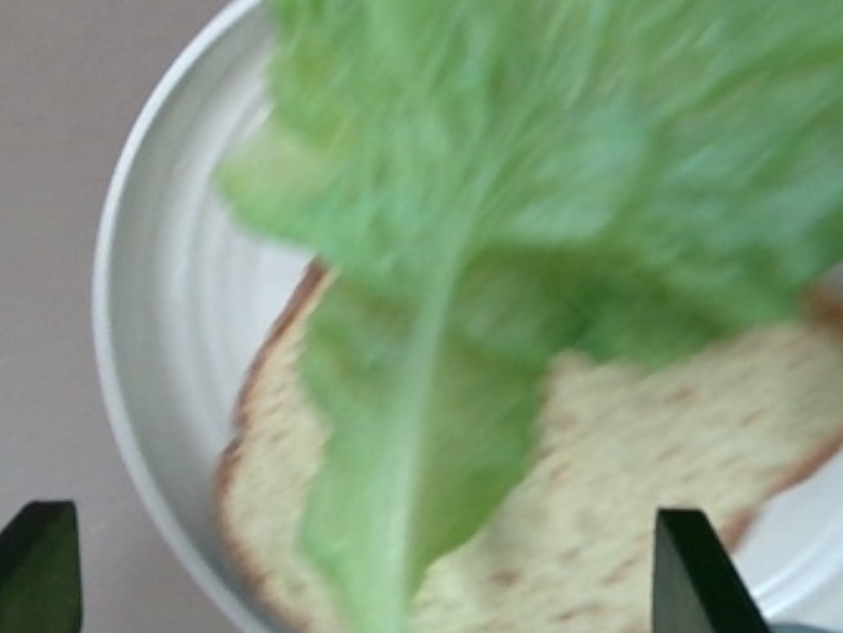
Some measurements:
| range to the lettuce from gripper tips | 9 cm. |
